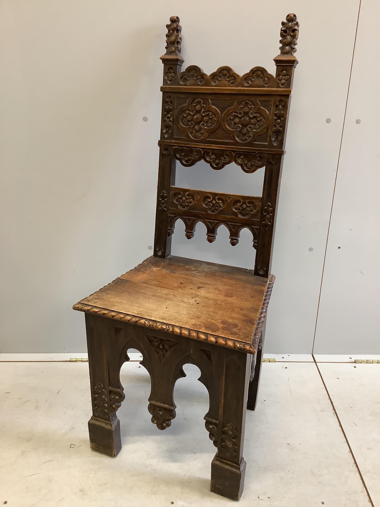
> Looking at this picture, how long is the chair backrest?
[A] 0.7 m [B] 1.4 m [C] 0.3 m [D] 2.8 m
[A] 0.7 m
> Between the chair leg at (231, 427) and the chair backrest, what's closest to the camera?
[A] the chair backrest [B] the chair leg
[B] the chair leg
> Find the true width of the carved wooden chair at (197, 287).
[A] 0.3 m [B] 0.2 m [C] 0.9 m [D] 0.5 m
[D] 0.5 m
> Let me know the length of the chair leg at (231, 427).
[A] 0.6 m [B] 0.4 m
[B] 0.4 m
